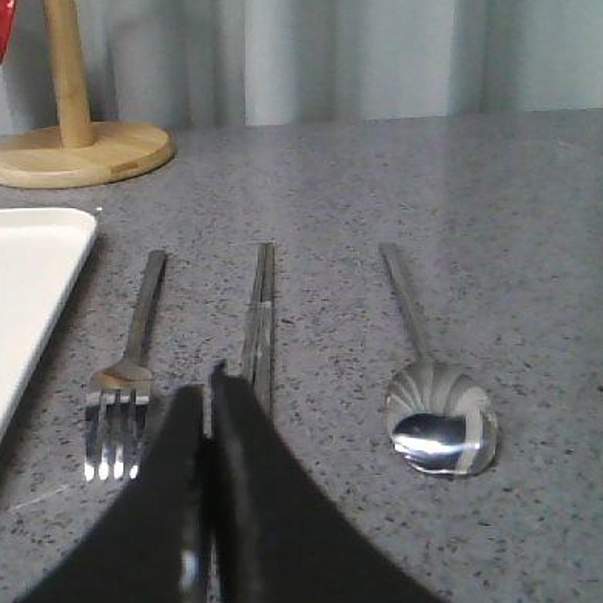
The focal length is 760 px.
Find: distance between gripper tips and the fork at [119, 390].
16.7 centimeters
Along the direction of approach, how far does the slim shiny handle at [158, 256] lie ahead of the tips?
28.8 centimeters
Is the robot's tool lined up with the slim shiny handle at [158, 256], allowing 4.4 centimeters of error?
no
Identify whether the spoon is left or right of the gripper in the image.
right
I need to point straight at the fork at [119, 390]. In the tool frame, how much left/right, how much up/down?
left by 3.3 centimeters and down by 8.2 centimeters
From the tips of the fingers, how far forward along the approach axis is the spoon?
12.5 centimeters
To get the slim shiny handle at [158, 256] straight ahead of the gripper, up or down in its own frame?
down
